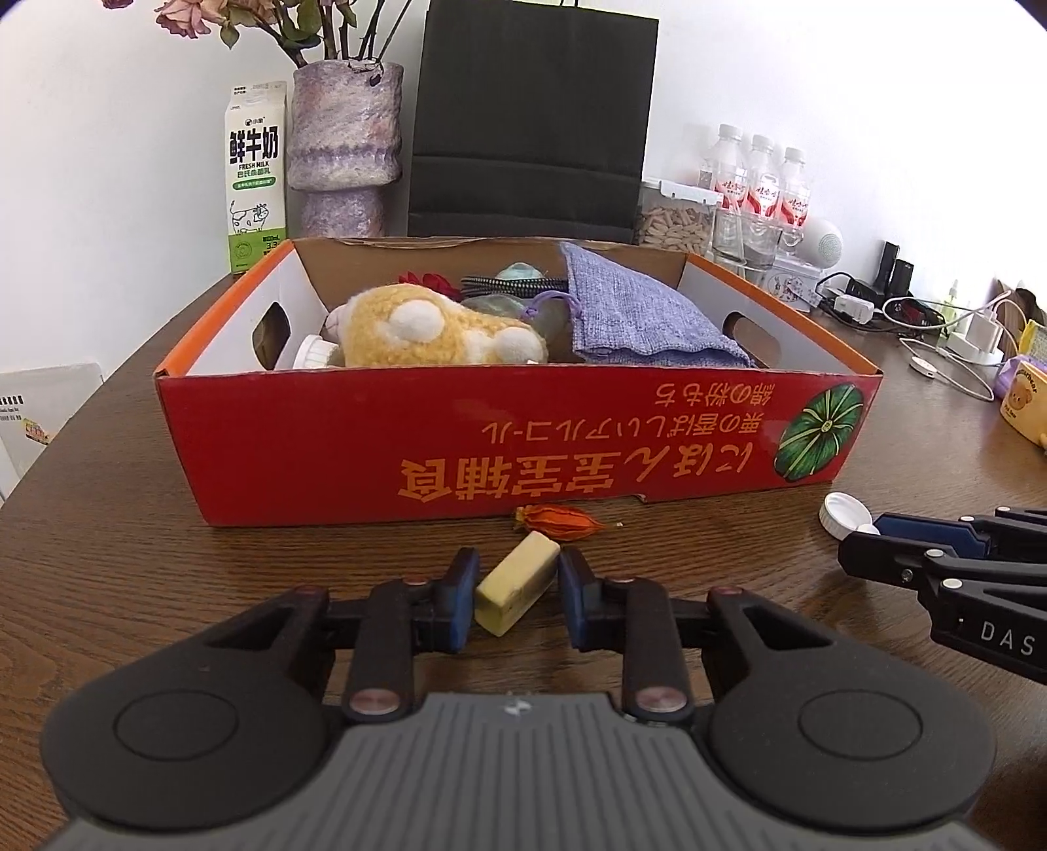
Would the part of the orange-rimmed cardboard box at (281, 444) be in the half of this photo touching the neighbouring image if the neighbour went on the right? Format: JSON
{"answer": "no"}
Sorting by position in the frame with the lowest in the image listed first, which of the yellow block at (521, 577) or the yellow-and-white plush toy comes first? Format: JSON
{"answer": "the yellow block"}
